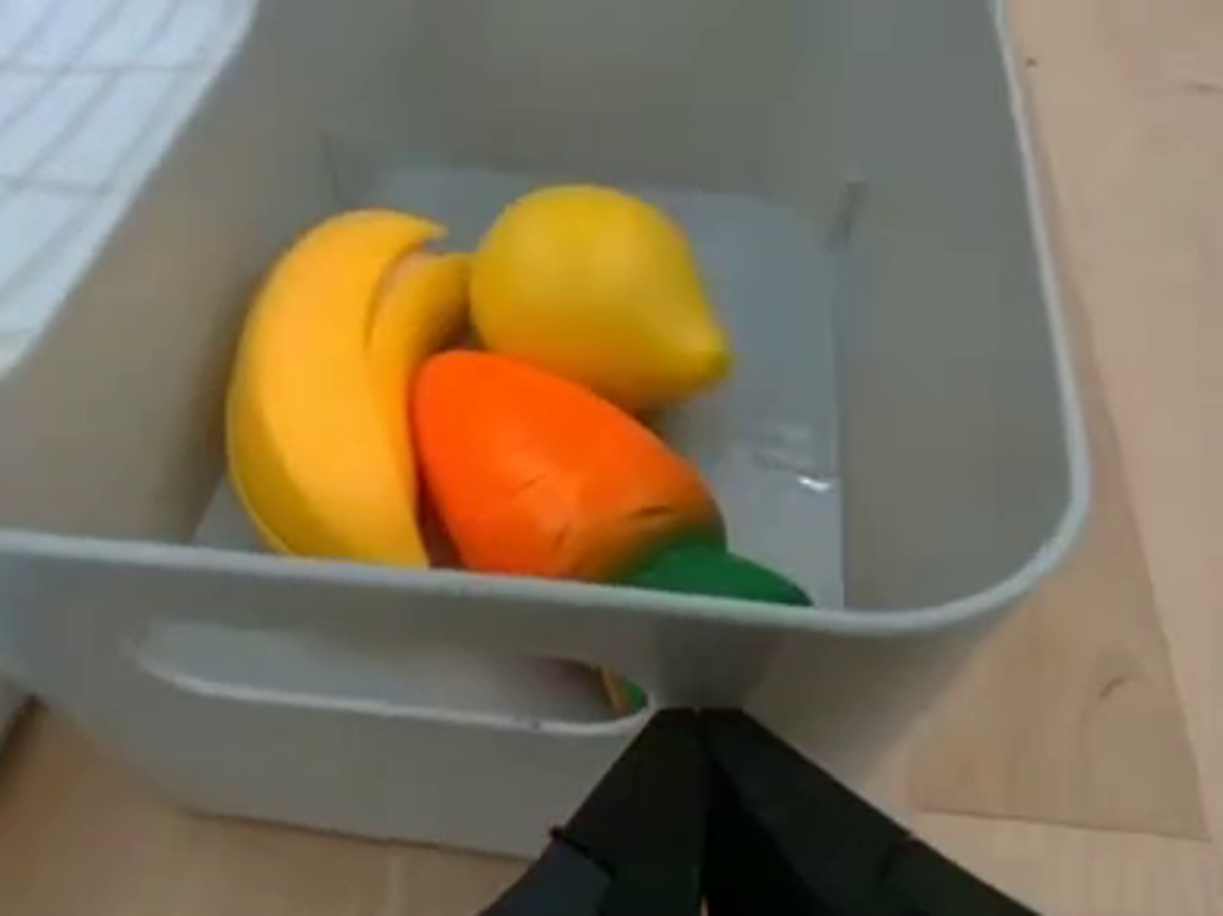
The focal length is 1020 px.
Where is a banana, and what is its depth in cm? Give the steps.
Location: (355, 311)
Endpoints: (235, 366), (407, 393)
Size in pixels = √((407 - 235)² + (393 - 366)²) = 174 px
Physical size ≈ 3.1 cm
Depth = focal length · physical size / size in pixels = 1020 · 3.1 / 174 = 18.2 cm
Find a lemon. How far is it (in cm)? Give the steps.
Location: (586, 285)
Endpoints: (485, 239), (728, 345)
Size in pixels = √((728 - 485)² + (345 - 239)²) = 265 px
Physical size ≈ 5.0 cm
Depth = focal length · physical size / size in pixels = 1020 · 5.0 / 265 = 19.2 cm
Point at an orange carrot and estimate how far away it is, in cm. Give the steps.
Location: (567, 491)
Endpoints: (419, 456), (703, 480)
Size in pixels = √((703 - 419)² + (480 - 456)²) = 285 px
Physical size ≈ 4.8 cm
Depth = focal length · physical size / size in pixels = 1020 · 4.8 / 285 = 17.2 cm
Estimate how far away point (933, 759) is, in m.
0.17
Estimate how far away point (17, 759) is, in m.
0.17
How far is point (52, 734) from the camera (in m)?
0.17
